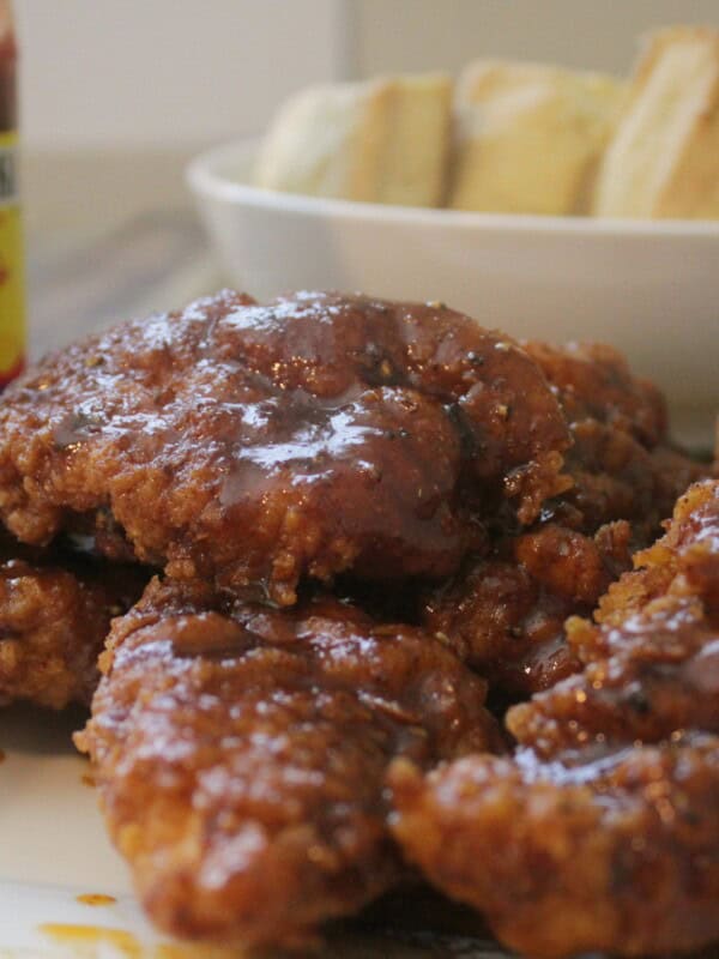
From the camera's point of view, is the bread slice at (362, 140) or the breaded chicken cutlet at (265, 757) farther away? The bread slice.
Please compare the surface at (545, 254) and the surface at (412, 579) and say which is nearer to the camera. The surface at (412, 579).
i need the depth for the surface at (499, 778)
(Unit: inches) 12 inches.
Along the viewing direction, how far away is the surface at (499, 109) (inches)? 22 inches.
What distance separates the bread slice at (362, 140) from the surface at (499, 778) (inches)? 11 inches.
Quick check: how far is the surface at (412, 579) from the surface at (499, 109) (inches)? 9 inches.
